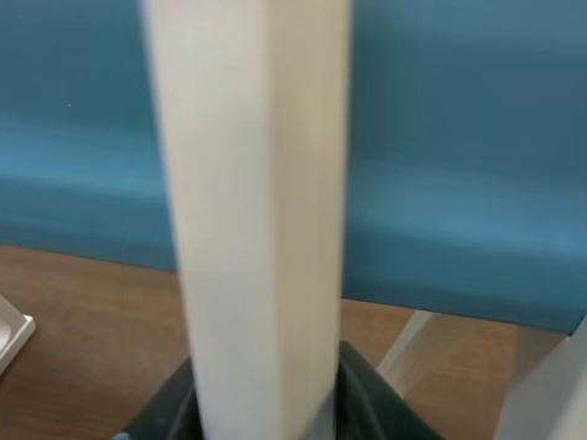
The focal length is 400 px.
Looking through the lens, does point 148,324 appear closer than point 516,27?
No

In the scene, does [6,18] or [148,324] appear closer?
[6,18]

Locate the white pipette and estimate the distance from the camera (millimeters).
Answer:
(251, 209), 59 millimeters

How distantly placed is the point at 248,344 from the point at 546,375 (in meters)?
0.073

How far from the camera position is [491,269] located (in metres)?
0.086

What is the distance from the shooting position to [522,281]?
0.282 feet

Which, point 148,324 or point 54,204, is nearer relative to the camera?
point 54,204

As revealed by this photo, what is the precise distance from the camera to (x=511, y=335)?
363 mm

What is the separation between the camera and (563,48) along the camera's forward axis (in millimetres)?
72

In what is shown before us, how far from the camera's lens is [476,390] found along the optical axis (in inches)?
12.46

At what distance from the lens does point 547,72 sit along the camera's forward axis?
7.4 centimetres

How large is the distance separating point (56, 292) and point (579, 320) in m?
0.384

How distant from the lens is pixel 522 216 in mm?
83

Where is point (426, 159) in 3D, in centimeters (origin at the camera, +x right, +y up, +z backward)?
(2.7, 1.2, -8.2)

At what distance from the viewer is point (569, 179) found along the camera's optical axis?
0.080 m

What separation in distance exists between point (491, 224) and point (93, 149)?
0.087 m

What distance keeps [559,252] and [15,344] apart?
13.75 inches

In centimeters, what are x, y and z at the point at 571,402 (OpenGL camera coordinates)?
(5.7, -3.8, -8.5)
